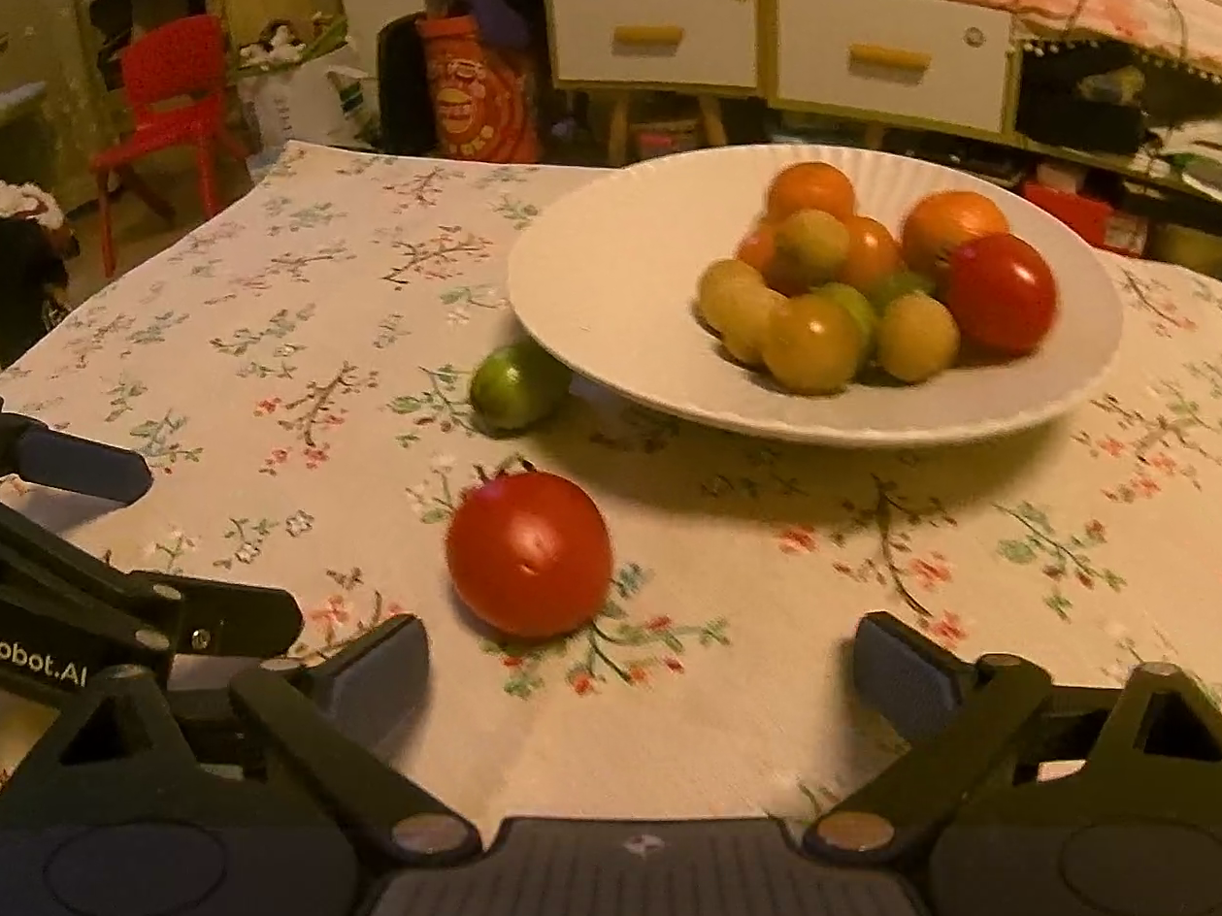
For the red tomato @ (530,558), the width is 3.7 cm.
